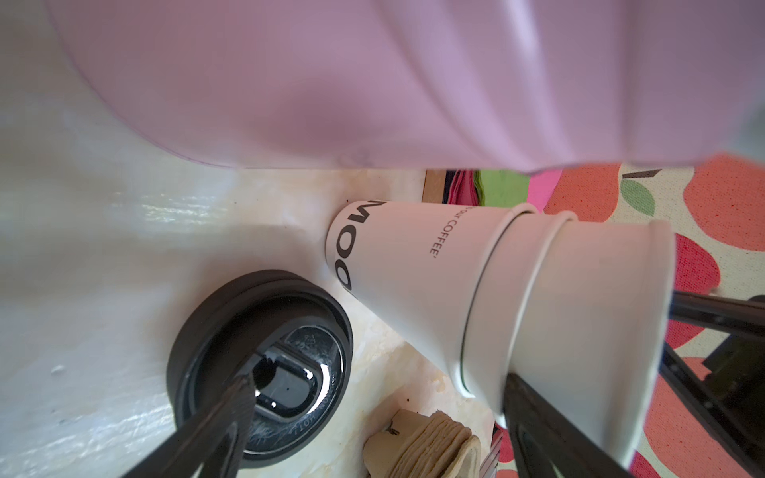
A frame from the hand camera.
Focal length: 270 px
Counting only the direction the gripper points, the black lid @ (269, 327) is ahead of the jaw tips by 1.1 inches.
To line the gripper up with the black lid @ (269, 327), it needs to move 1.8 inches to the left.
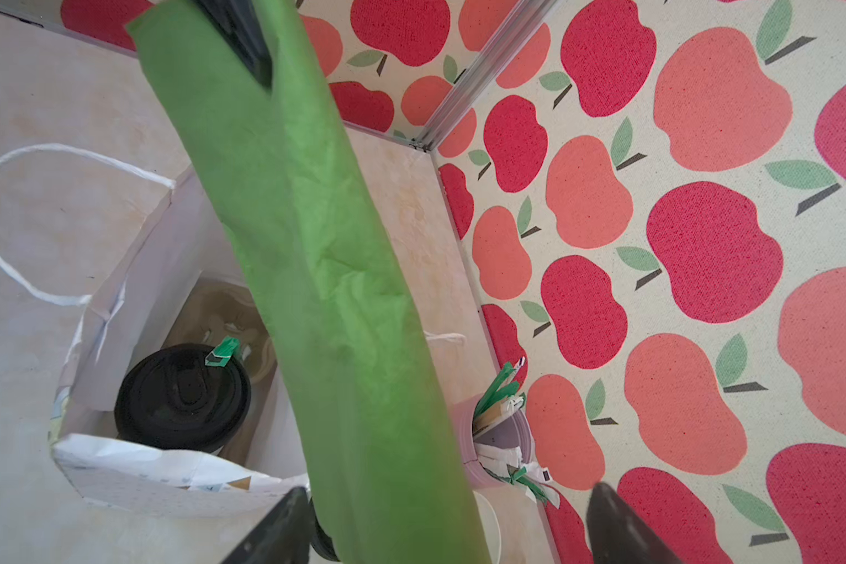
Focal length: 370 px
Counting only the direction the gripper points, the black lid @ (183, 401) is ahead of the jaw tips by 6.2 inches.
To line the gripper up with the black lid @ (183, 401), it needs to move 7.8 inches to the left.
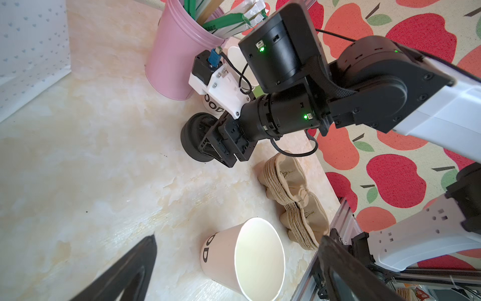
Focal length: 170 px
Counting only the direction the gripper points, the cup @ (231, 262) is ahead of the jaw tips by 2.3 inches.
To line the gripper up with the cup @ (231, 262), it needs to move 0.2 inches to the left.
